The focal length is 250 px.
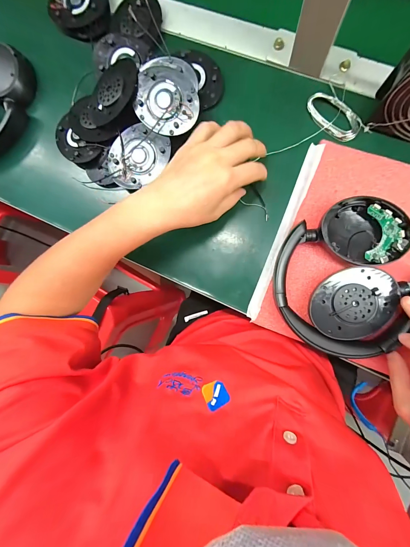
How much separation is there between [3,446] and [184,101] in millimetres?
359

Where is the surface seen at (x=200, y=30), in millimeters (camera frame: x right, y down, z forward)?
(-6, -316, 321)

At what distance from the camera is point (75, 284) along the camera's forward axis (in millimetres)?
261

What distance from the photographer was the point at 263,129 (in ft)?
1.04

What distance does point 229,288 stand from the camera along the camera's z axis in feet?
1.03

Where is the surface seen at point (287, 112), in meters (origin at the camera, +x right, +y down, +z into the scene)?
(0.104, -0.202, 0.310)

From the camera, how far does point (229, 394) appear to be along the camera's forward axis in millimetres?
241

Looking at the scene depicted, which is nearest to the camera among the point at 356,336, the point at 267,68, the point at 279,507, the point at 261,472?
the point at 279,507

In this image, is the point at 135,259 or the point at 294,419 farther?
the point at 135,259

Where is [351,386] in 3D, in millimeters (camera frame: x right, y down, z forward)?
(306, 235, 515)

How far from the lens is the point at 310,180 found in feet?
0.97

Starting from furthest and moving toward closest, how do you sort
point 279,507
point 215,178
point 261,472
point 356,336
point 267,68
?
point 267,68 > point 356,336 > point 215,178 > point 261,472 > point 279,507

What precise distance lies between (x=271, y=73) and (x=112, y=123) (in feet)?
0.68

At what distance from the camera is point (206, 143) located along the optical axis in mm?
246

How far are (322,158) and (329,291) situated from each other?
0.518 feet

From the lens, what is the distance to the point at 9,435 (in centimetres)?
16.7

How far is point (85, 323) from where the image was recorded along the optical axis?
0.28 meters

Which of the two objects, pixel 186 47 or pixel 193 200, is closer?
pixel 193 200

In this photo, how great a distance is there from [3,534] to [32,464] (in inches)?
1.26

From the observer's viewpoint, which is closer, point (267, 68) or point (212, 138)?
point (212, 138)

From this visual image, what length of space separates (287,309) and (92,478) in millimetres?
222

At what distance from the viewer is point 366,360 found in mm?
282

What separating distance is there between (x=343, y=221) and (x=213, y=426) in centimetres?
25.8
